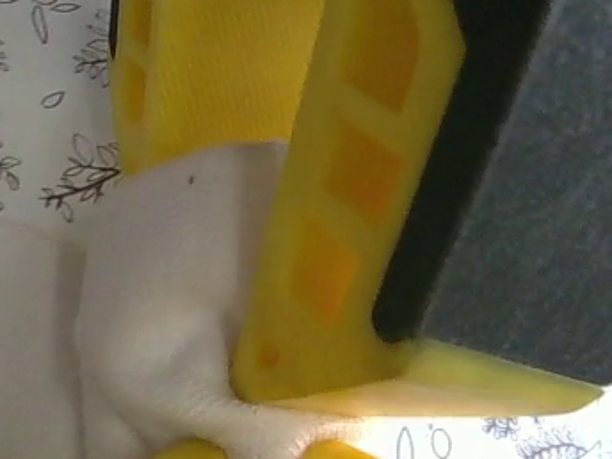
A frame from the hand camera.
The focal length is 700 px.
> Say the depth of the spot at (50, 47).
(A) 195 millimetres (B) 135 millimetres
B
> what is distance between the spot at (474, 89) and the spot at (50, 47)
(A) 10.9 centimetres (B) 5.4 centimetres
A
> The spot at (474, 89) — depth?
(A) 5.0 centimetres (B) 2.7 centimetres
A
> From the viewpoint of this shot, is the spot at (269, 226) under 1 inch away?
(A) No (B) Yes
A
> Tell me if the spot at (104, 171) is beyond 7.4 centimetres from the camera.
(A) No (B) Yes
B
